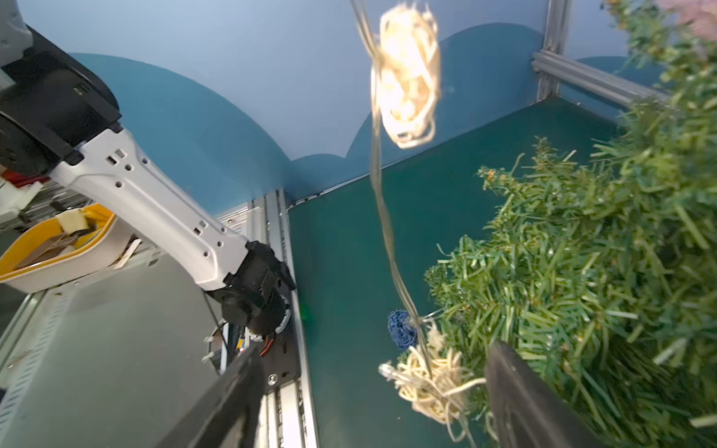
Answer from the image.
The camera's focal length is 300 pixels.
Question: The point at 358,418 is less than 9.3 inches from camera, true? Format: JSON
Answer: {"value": false}

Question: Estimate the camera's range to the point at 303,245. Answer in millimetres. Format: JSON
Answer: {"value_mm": 625}

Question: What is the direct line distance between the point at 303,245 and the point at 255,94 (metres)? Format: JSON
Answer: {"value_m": 0.297}

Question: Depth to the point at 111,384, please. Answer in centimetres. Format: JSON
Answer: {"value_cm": 52.3}

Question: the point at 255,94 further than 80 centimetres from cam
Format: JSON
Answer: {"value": false}

